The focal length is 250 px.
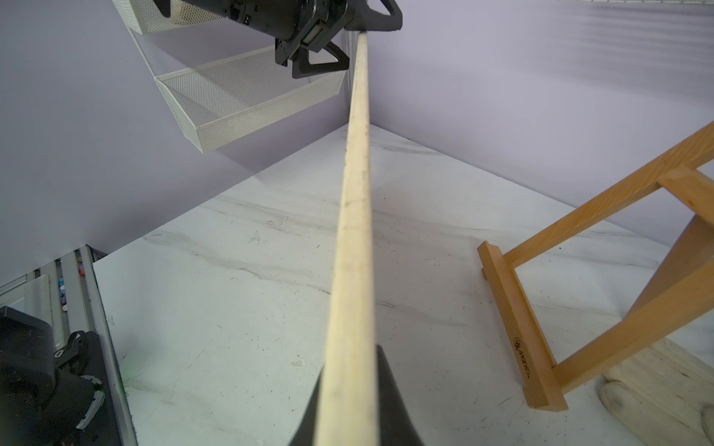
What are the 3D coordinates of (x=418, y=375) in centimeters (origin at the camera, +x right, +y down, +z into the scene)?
(8.3, 18.3, 31.3)

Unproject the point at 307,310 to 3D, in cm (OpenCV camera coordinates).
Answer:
(-6.8, 12.9, 37.8)

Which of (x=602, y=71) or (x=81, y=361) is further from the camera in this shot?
(x=602, y=71)

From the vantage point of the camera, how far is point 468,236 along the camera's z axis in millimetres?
457

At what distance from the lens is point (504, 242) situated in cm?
44.4

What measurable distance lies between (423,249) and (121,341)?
0.483m

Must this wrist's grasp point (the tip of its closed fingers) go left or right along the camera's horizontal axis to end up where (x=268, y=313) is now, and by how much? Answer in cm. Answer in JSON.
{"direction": "left", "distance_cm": 12.7}

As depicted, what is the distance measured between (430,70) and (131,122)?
2.040ft

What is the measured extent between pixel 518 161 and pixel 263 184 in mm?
578

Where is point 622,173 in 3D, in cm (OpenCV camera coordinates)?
(46.8, -7.4, 43.1)

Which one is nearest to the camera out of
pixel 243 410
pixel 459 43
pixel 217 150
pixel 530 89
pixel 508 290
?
pixel 243 410

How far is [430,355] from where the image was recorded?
32.8cm

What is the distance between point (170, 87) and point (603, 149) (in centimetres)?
77.0

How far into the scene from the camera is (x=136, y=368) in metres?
0.336

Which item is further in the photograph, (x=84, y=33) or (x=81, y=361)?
(x=84, y=33)

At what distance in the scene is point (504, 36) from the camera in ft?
1.509

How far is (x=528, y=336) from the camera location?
285 millimetres

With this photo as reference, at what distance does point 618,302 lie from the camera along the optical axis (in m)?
0.362

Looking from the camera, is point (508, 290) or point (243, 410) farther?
point (508, 290)

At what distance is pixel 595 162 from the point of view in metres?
0.451

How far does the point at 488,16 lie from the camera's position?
18.23 inches

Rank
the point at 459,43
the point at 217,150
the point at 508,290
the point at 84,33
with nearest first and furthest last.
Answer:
the point at 508,290 < the point at 84,33 < the point at 459,43 < the point at 217,150

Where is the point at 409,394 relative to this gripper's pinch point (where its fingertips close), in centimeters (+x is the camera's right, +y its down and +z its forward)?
(6.8, 14.6, 20.4)

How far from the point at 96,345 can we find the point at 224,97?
1.428 feet

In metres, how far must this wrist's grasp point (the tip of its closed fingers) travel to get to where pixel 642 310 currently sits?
0.272

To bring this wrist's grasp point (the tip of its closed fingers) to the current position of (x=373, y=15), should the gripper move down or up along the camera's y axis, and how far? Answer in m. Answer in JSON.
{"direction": "up", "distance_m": 0.225}

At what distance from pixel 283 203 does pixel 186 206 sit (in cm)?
23.8
